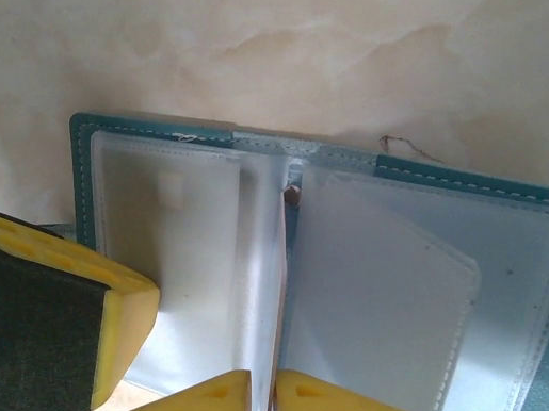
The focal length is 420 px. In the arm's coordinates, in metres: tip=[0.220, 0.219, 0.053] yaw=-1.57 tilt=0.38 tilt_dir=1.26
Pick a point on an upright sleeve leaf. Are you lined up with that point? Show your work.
Upright sleeve leaf: at (276, 280)
Going straight down, the gripper lands at: (306, 311)
Offset right in the image ≈ -0.010 m
Offset up in the image ≈ 0.007 m
Image right, in the arm's axes = (cos(yaw), sin(yaw)) = (cos(-1.57), sin(-1.57)) = (0.001, -1.000)
Image up, in the arm's axes = (-sin(yaw), cos(yaw)) = (1.000, 0.001)
Move = offset right × image right + offset up × image up = -0.010 × (0.001, -1.000) + 0.007 × (1.000, 0.001) = (0.007, 0.010) m
New position = tip + move = (0.220, 0.219) + (0.007, 0.010) = (0.227, 0.229) m
Length of the move = √(0.007² + 0.010²) = 0.012 m
Lined up (within 0.02 m)? 0.012 < 0.02, so yes
